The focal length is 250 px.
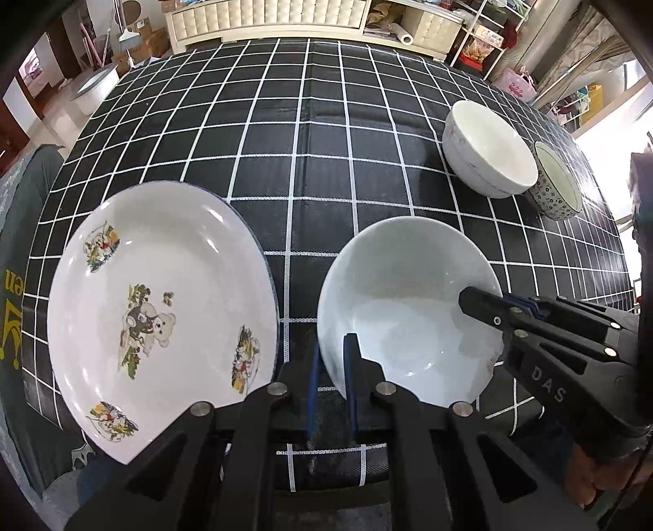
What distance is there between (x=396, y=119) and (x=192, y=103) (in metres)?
0.240

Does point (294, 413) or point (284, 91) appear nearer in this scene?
point (294, 413)

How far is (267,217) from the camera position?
0.599ft

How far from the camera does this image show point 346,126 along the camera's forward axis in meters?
0.221

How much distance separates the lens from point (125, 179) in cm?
17.6

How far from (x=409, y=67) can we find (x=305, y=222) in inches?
13.69

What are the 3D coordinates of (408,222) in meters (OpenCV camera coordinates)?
(0.045, -0.029, 0.137)

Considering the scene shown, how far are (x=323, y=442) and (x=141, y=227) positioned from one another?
194 mm

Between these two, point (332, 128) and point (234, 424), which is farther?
point (332, 128)

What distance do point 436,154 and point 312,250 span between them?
0.175 m

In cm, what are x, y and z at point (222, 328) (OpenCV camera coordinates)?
(-6.3, 3.2, 13.4)

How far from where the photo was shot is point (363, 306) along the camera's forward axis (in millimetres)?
154

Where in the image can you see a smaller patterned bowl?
(555, 182)

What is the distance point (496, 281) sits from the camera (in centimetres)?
13.2

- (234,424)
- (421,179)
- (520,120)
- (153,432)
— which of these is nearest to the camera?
(234,424)

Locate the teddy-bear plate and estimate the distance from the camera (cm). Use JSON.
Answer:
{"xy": [163, 311], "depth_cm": 13.2}

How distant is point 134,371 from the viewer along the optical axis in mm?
116

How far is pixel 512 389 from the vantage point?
0.551 feet

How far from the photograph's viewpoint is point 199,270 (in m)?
0.142
